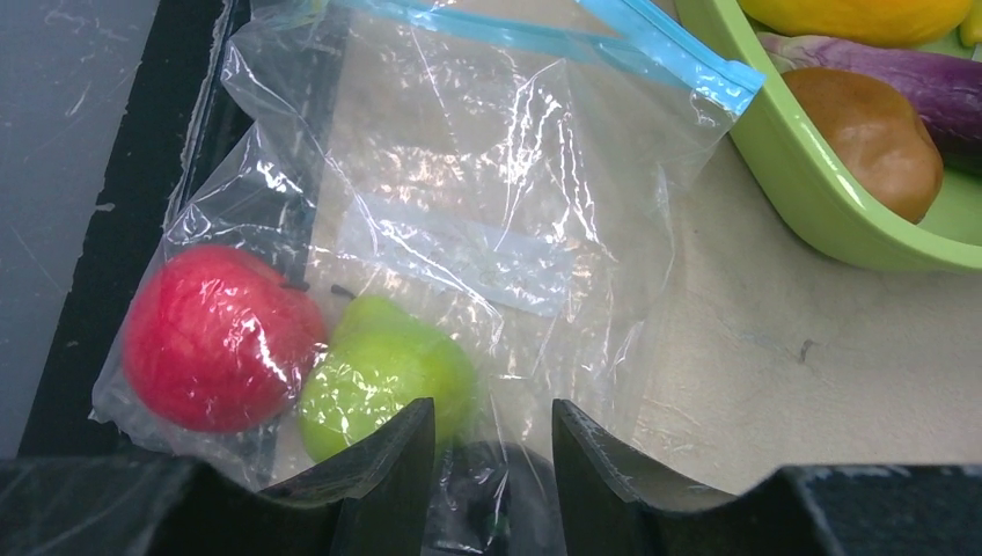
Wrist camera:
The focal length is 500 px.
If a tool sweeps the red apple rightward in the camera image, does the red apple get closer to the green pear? Yes.
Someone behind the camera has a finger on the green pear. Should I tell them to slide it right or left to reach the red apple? Left.
